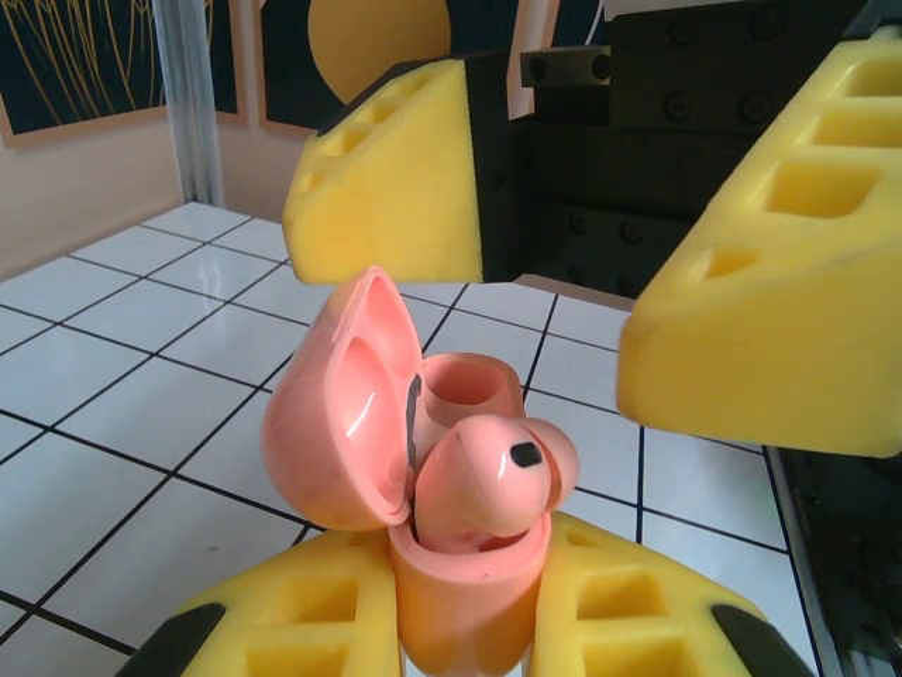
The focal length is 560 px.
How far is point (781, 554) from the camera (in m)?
0.37
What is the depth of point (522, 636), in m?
0.07
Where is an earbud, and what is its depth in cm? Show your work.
Location: (484, 483)
Edges: (416, 484), (553, 484)
Apparent size = 553 - 416 = 137 px
True size ≈ 1.7 cm
Distance = focal length · true size / apparent size = 560 · 1.7 / 137 = 6.9 cm
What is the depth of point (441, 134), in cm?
12.8
